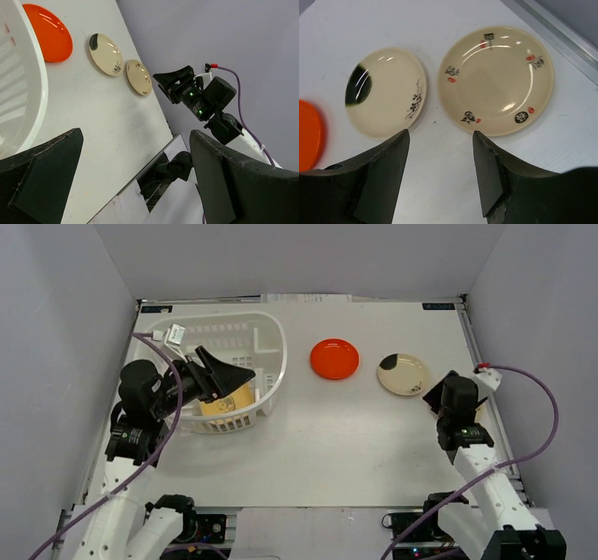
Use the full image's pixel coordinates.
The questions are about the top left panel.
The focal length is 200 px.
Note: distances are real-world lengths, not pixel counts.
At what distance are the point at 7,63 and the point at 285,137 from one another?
861 mm

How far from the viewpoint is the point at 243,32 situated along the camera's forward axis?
2.321 ft

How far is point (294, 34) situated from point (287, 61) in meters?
0.085

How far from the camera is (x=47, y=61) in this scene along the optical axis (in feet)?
1.543

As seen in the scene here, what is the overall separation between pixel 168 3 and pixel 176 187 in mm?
734

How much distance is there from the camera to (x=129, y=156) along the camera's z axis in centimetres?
61.2

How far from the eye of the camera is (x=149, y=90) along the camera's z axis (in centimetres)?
81.4

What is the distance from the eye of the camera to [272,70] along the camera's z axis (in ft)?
2.292

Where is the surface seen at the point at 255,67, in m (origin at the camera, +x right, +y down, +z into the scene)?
(0.379, -0.160, 0.719)

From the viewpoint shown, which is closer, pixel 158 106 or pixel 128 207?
pixel 128 207

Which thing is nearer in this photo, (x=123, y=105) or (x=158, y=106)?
(x=123, y=105)

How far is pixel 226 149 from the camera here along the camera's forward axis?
10.1cm

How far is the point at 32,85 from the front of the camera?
27.8 centimetres

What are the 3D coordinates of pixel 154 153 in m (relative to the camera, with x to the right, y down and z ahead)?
(0.017, 0.150, 0.728)

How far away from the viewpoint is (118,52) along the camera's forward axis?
0.711m

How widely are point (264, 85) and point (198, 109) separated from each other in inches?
13.77
